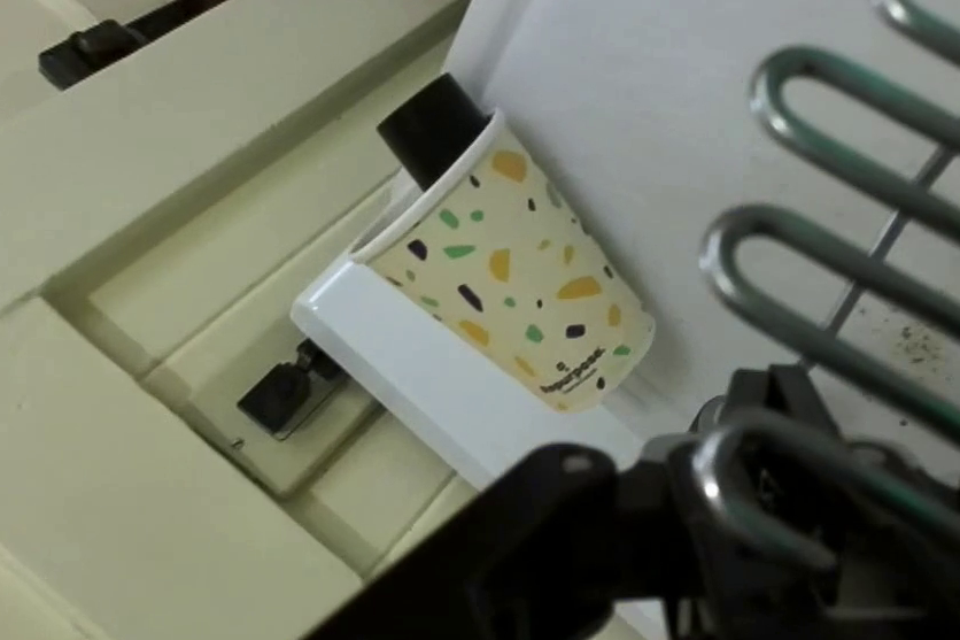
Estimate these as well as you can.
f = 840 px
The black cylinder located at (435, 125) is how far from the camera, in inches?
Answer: roughly 12.8 in
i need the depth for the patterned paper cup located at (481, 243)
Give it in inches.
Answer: roughly 12.1 in
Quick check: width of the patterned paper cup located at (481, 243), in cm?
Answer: roughly 6.5 cm
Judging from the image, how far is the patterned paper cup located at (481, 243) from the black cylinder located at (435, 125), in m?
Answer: roughly 0.055 m
